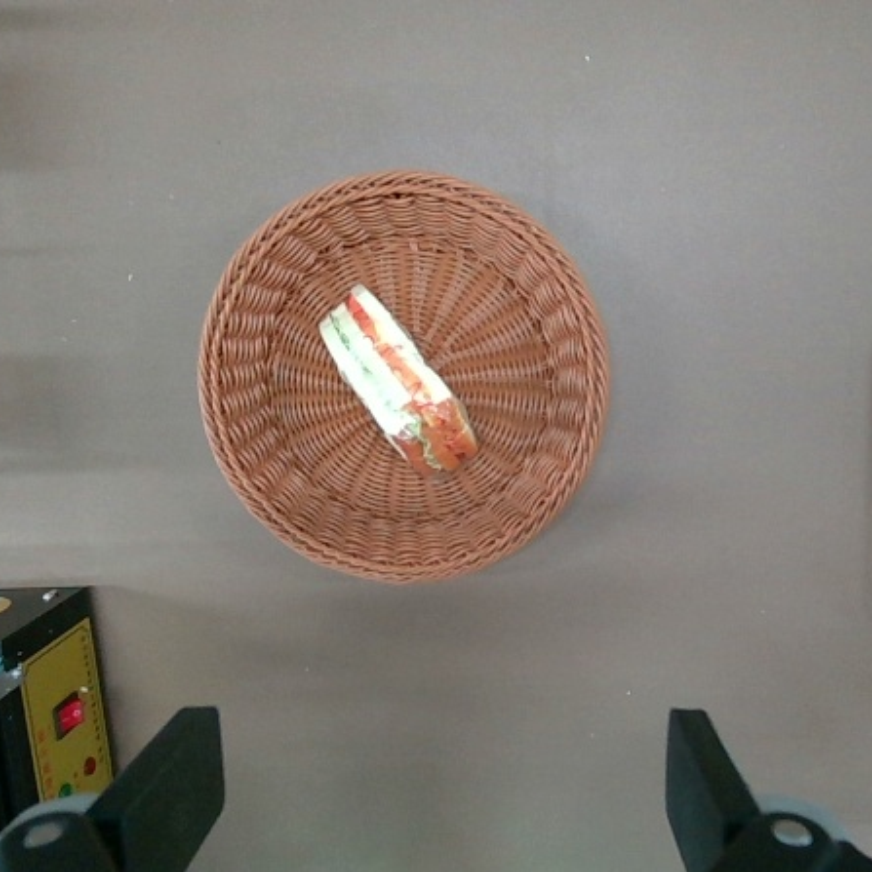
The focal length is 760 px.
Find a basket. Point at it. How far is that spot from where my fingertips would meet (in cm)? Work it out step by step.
Where the fingertips would meet: at (450, 720), depth: about 16.3 cm
Basket: at (476, 281), depth: about 57.4 cm
Forward = object depth - fingertip depth = 57.4 - 16.3 = 41.1 cm
Right of the fingertips: about -1.0 cm
Down from the fingertips: about -20.1 cm
Total distance = sqrt(forward^2 + right^2 + down^2) = sqrt(41.1^2 + (-1.0)^2 + (-20.1)^2) = 45.8 cm
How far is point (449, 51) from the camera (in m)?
0.554
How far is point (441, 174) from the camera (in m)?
0.519
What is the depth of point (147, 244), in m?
0.575
